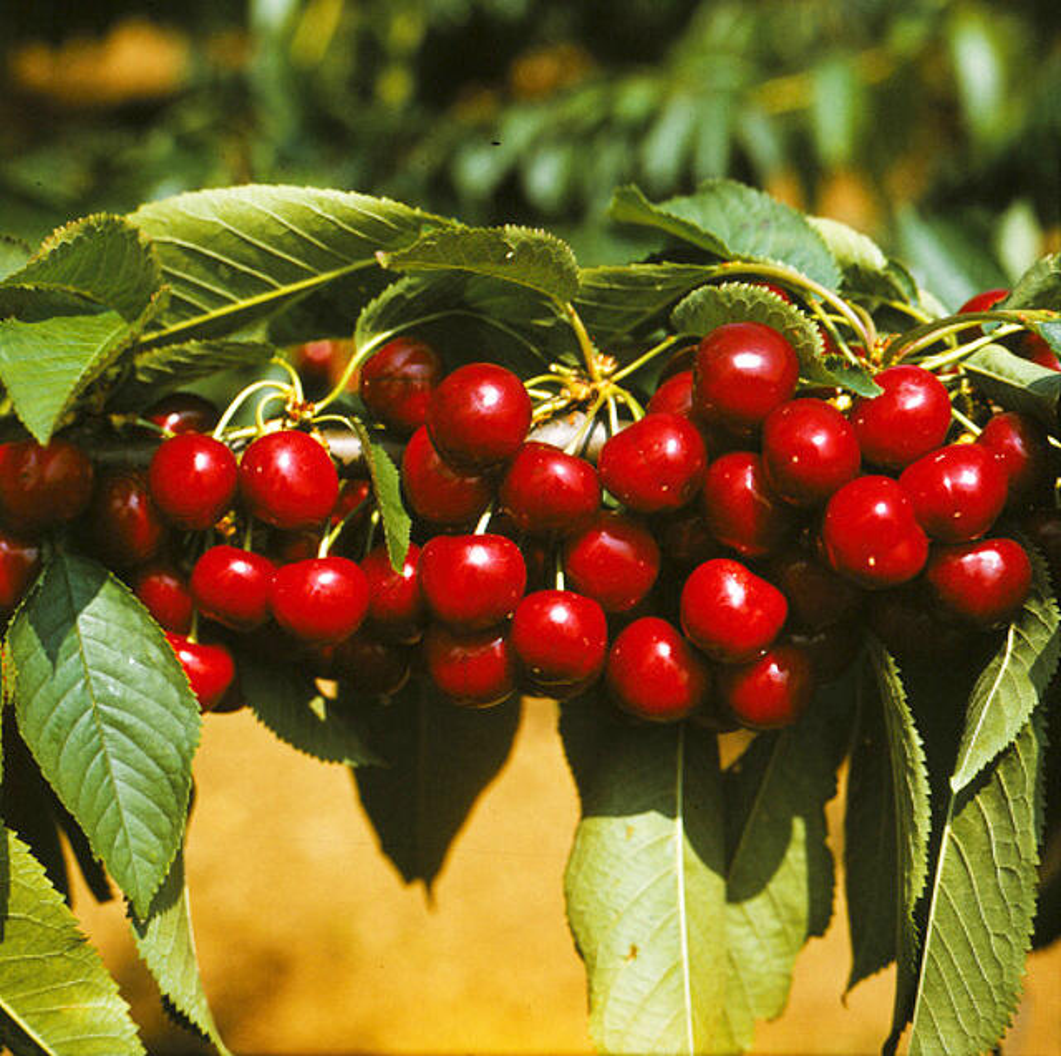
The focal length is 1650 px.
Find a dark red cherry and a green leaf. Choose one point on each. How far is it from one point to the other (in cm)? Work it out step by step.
Dark red cherry: at (874, 532), depth ≈ 34.1 cm
Green leaf: at (106, 716), depth ≈ 35.6 cm
Difference across the image ≈ 16.8 cm
Depth difference = 35.6 − 34.1 = 1.5 cm
Distance = √(difference across the image² + depth difference²) = √(16.8² + 1.5²) = 16.9 cm
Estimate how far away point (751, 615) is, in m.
0.358
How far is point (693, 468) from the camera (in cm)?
35.6
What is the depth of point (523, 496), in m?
0.355
